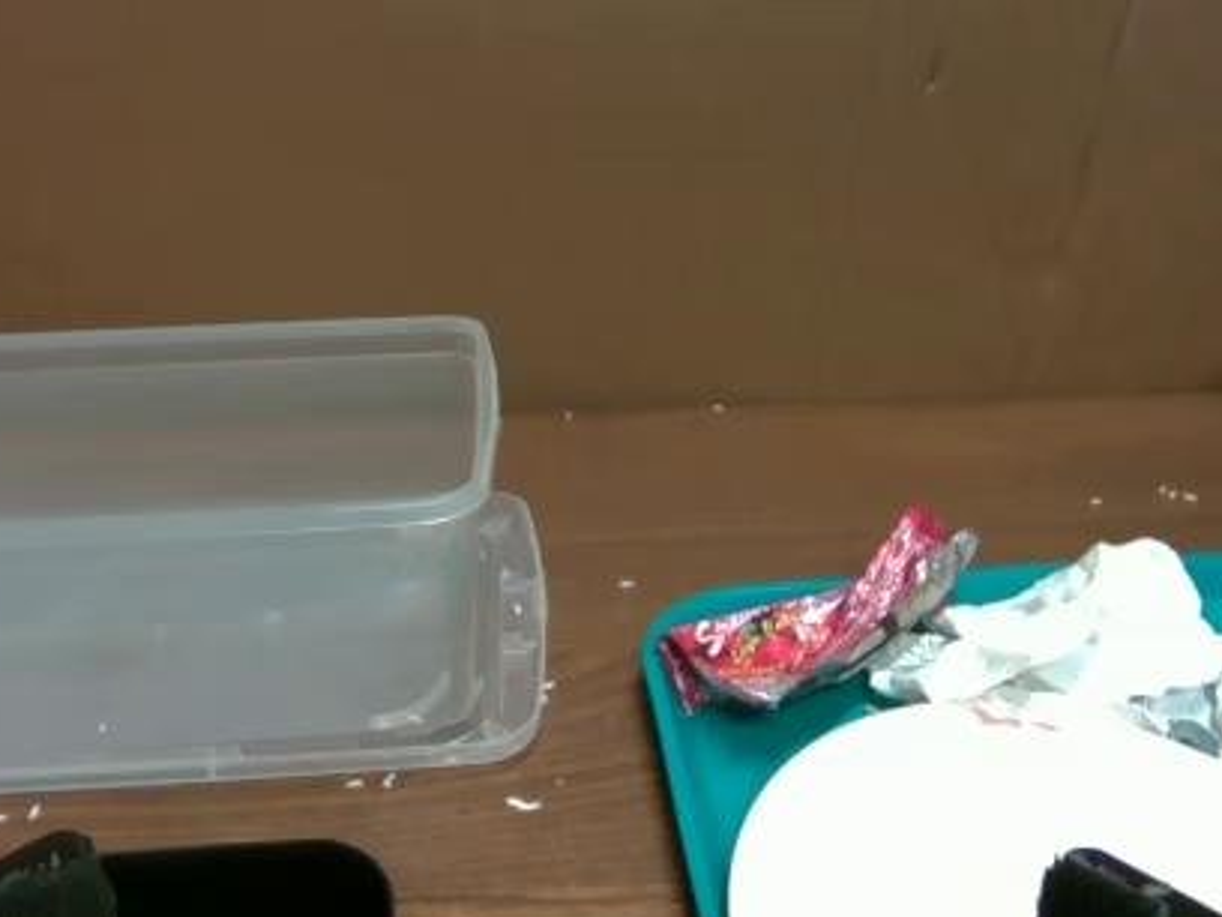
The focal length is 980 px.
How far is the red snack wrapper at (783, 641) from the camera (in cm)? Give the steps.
Physical span: about 13.3 cm
Opposite edges: (680, 694), (974, 545)
Span in pixels = sqrt((974 - 680)^2 + (694 - 545)^2) = 330 px
Depth = focal length * physical span / span in pixels = 980 * 13.3 / 330 = 39.5 cm
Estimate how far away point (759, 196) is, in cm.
55.6
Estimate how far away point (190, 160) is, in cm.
53.2
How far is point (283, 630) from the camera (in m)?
0.347
